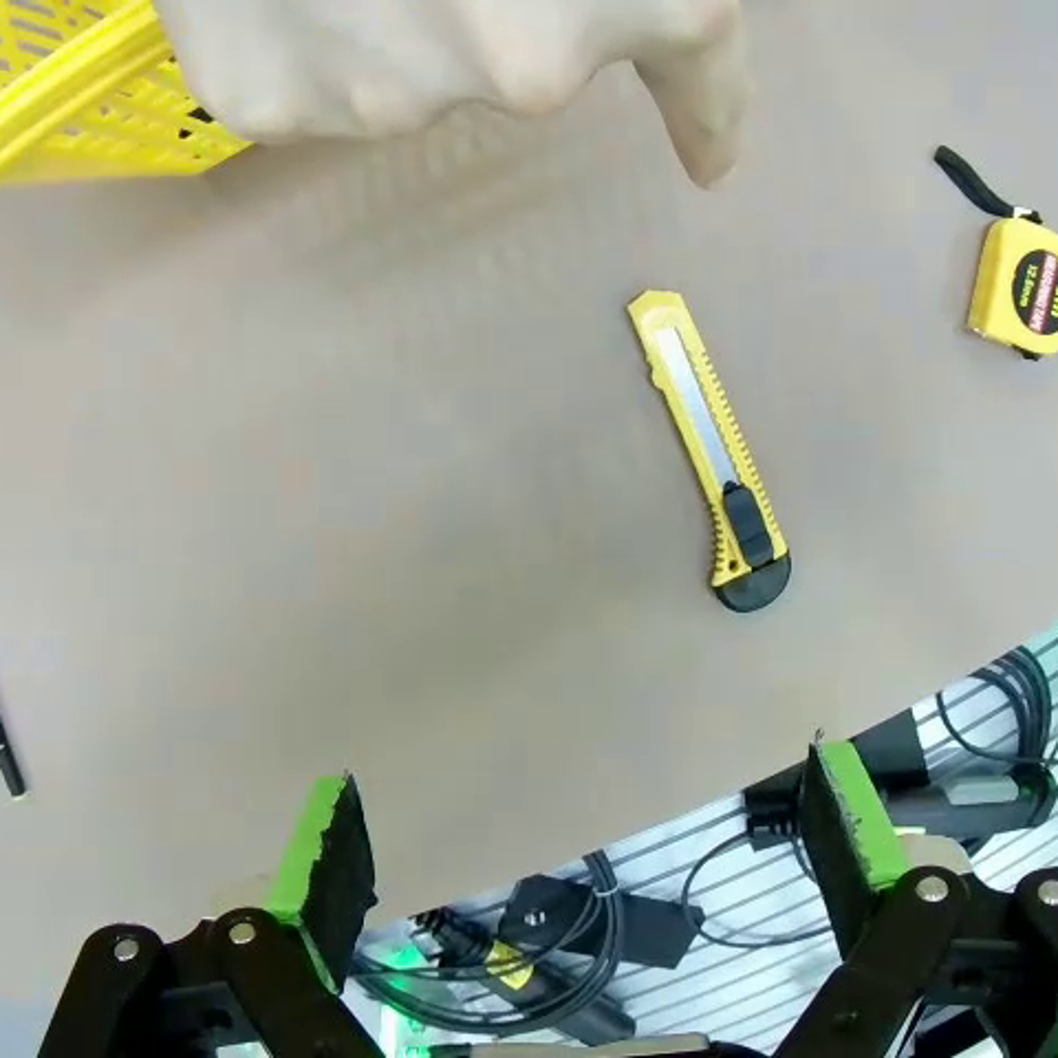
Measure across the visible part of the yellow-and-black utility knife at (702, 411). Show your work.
Physical size ≈ 14.2 cm
Opposite edges: (666, 293), (762, 607)
Size in the image = √((762 - 666)² + (607 - 293)²) = 328 px
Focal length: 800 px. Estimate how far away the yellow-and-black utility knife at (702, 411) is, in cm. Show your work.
Distance from the camera = focal length · physical size / size in the image = 800 · 14.2 / 328 = 34.6 cm
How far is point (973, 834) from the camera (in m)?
0.506
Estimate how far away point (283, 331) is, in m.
0.317
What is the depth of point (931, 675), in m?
0.364
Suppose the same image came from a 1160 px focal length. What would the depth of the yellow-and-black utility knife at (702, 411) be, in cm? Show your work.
Distance from the camera = focal length · physical size / size in the image = 1160 · 14.2 / 328 = 50.2 cm
